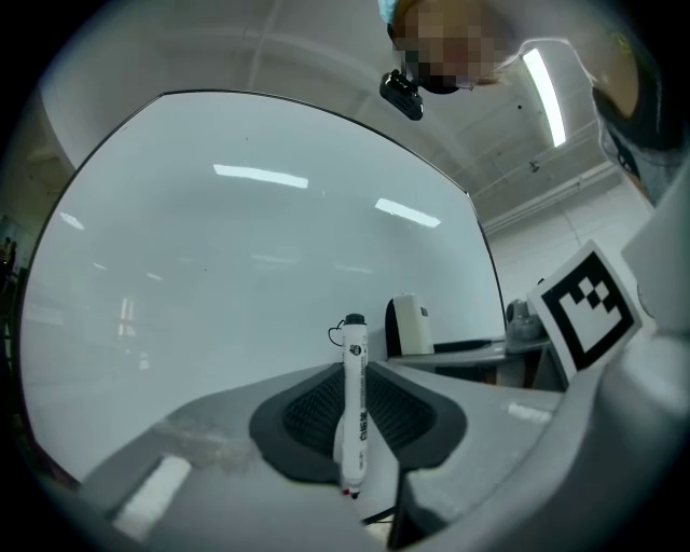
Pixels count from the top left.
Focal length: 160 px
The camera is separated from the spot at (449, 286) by 12 inches.
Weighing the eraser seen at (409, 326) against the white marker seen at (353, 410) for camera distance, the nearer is the white marker.
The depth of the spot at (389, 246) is 10 inches.
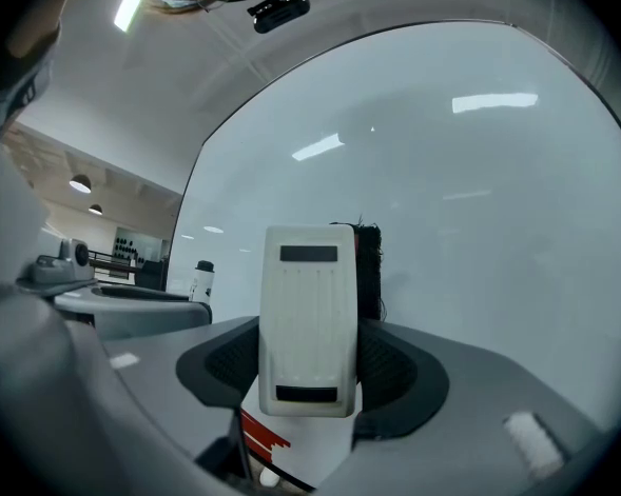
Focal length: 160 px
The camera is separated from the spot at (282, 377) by 3 inches.
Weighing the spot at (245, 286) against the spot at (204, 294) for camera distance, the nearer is the spot at (204, 294).
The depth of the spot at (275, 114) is 11 inches.
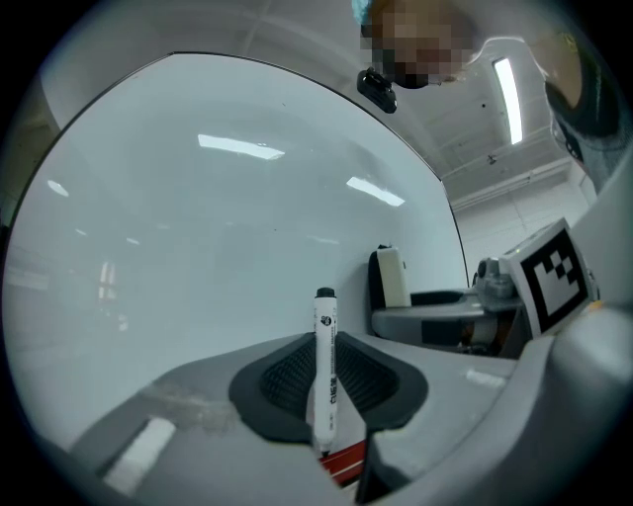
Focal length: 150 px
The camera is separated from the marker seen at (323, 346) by 4 inches.
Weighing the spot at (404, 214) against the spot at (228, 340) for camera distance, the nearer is the spot at (228, 340).
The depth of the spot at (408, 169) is 14 inches.
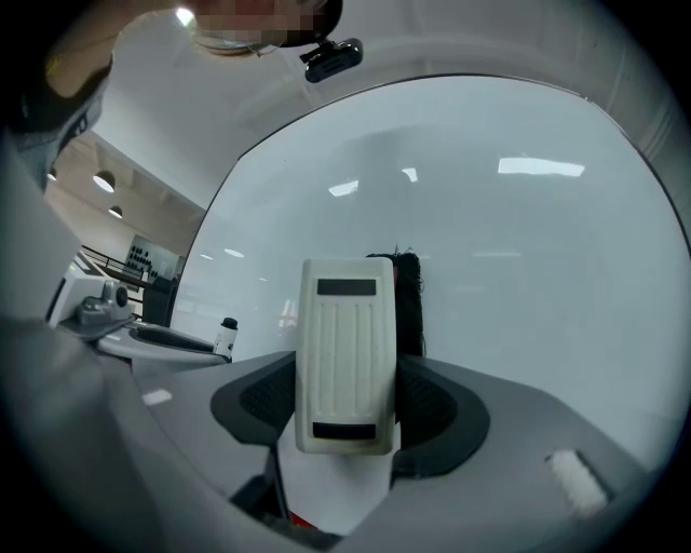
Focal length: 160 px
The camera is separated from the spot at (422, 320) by 4 inches.
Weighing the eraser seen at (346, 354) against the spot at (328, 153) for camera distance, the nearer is the eraser seen at (346, 354).
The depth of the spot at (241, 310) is 8 inches.
